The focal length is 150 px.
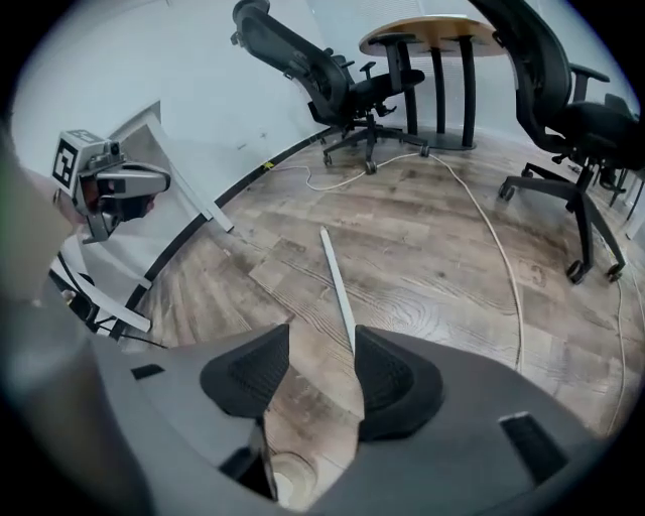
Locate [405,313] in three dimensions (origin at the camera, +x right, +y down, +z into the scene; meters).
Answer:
(0.169, 0.121, 0.282)

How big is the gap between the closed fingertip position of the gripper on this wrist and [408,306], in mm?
266

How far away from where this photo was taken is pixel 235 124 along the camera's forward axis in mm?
931

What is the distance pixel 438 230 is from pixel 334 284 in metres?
0.339

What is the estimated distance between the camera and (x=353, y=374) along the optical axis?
0.794ft

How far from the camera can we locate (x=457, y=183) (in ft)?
1.565

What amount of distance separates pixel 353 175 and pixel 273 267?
59.9 cm

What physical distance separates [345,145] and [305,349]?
1.064 meters

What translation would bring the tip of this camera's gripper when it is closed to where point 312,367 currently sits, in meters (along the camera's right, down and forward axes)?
(-0.015, 0.175, 0.163)

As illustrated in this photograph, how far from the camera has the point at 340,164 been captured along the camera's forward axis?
87.4 centimetres

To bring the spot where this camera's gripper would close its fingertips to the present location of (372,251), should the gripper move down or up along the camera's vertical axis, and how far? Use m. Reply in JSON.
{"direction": "up", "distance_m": 0.064}

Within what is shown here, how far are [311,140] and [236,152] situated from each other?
94.9 cm

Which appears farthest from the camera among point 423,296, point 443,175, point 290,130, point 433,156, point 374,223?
point 290,130

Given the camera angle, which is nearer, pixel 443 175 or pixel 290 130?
pixel 443 175

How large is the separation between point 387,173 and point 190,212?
52.78 inches

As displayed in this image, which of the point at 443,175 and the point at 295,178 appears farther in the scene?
the point at 295,178

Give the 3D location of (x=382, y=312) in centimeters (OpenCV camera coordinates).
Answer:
(12.3, 12.2, 30.0)

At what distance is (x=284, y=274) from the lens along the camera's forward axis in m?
0.446

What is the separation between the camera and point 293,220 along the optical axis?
617mm

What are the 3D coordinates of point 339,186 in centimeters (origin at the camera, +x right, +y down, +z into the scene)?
(7.2, -32.3, 68.5)

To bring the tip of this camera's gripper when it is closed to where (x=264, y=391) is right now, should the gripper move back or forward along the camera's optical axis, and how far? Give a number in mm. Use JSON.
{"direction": "back", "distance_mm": 45}

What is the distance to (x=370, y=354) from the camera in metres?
0.077

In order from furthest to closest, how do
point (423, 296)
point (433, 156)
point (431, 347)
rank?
point (433, 156) > point (423, 296) > point (431, 347)

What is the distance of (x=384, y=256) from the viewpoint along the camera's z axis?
38.4 centimetres

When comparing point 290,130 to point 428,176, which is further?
point 290,130

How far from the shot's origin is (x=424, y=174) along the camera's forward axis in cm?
56.9

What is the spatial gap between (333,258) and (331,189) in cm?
42.3
